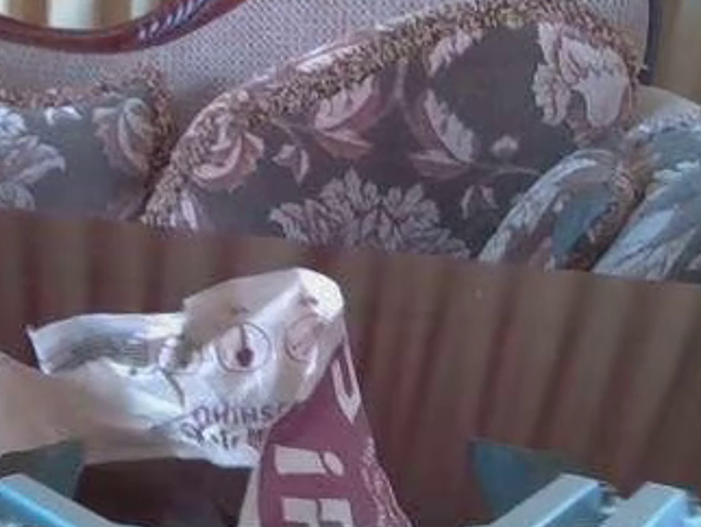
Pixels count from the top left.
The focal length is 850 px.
Give the 3D distance separating the surface at (619, 312) and the surface at (29, 11).
A) 1.3 feet
B) 2.2 feet
C) 3.8 feet
D) 6.4 feet
D) 6.4 feet
If you measured from the camera, would the surface at (623, 319) or the surface at (11, 9) be closer?
A) the surface at (11, 9)
B) the surface at (623, 319)
B) the surface at (623, 319)
From this vantage point, how far off is the surface at (619, 312)?
A) 0.7 feet
B) 1.4 feet
C) 2.7 feet
B) 1.4 feet
Can you tell how far the surface at (29, 11) is from the camera?
A) 6.6 feet
B) 9.7 feet
C) 4.5 feet
A) 6.6 feet
What's the camera's distance to the surface at (697, 151)?
A) 4.1 feet
B) 5.7 feet
A) 4.1 feet
